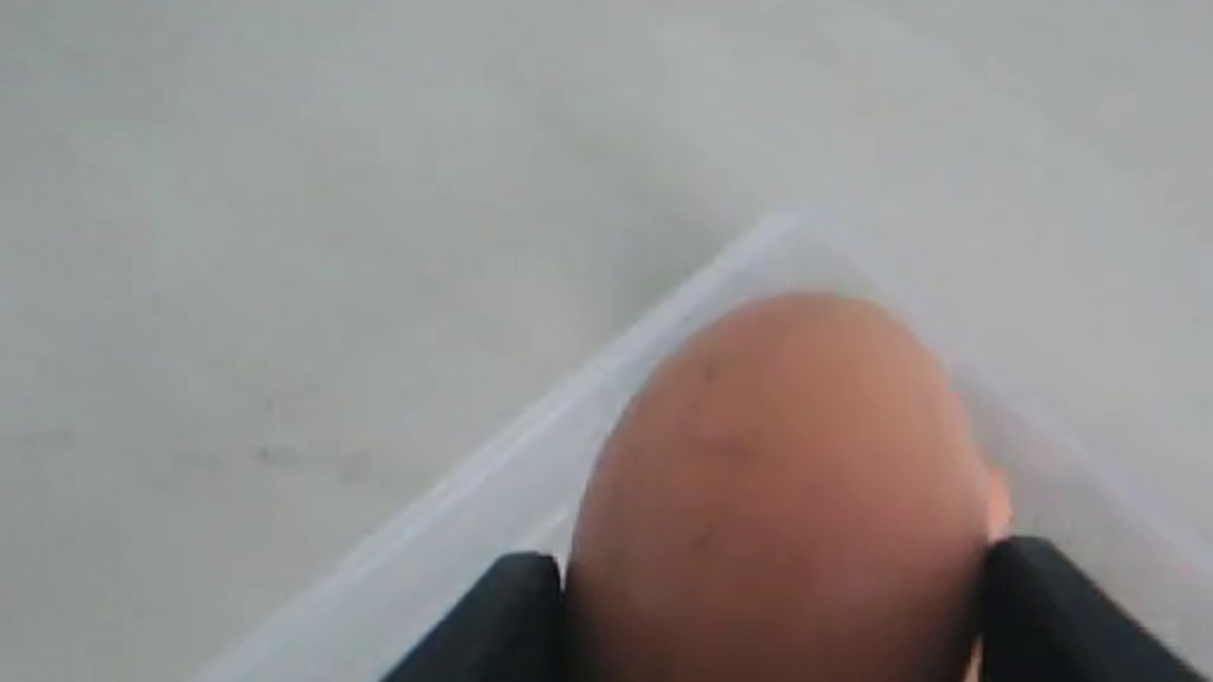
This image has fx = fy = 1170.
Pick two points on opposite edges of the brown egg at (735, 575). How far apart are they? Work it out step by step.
Real size ≈ 3.8 cm
Opposite edges: (570, 556), (973, 603)
Size in pixels = sqrt((973 - 570)^2 + (603 - 556)^2) = 406 px
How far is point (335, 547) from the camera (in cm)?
34.4
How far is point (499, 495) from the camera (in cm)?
34.5
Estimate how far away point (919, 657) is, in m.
0.10
